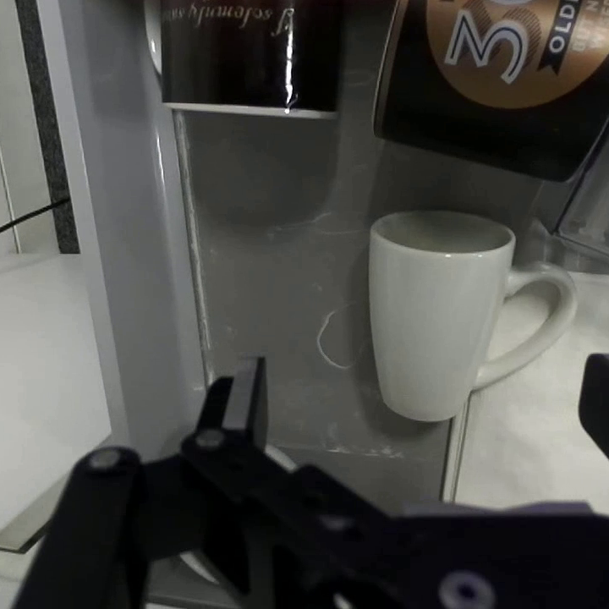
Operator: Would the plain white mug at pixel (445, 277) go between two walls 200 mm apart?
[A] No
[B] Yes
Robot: B
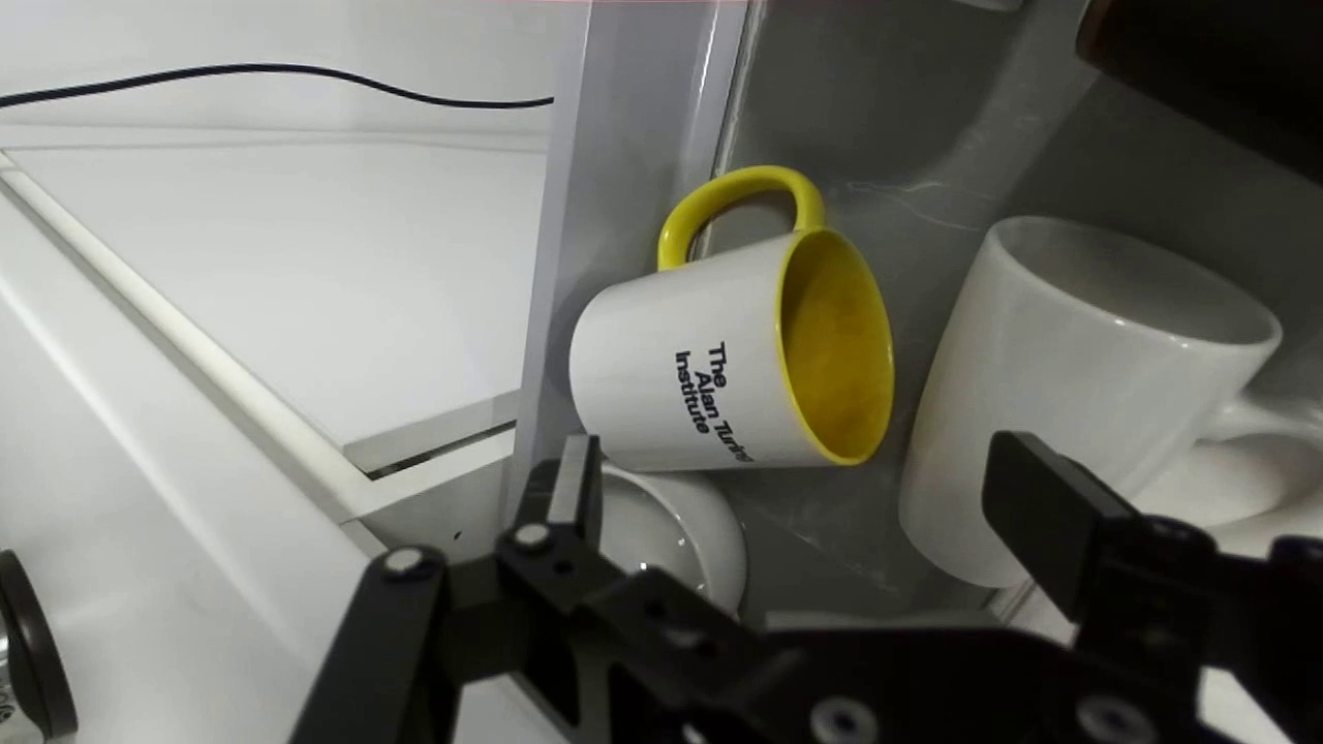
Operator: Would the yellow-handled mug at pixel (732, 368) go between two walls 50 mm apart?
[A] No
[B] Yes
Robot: A
